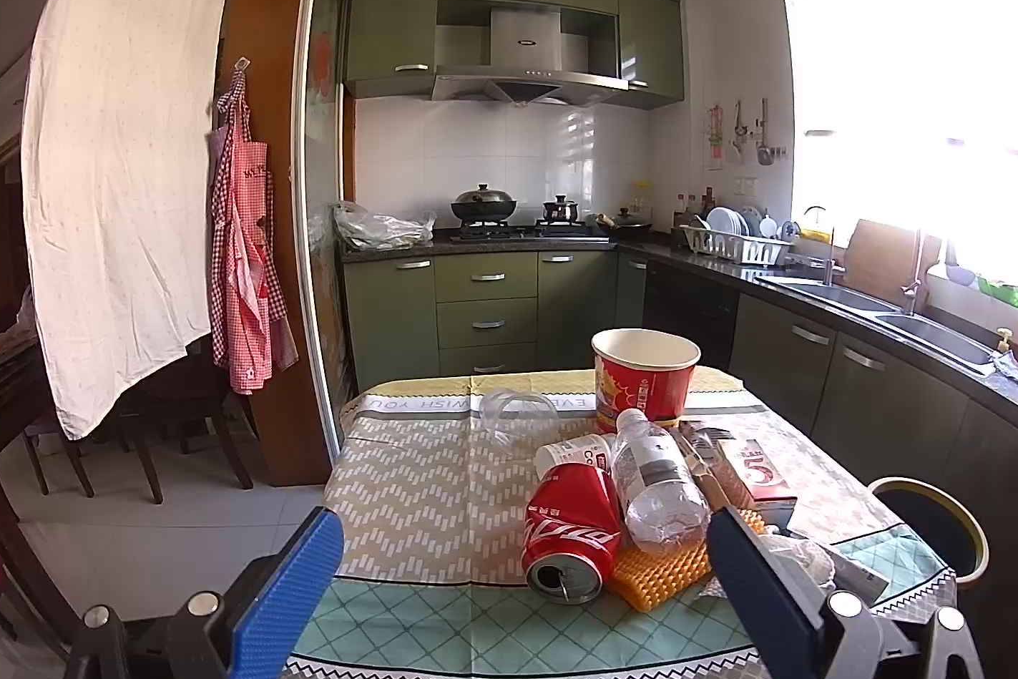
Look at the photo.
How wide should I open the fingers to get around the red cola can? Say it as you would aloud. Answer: Sixty-eight millimetres
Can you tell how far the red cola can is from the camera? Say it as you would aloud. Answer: Two hundred ninety-seven millimetres
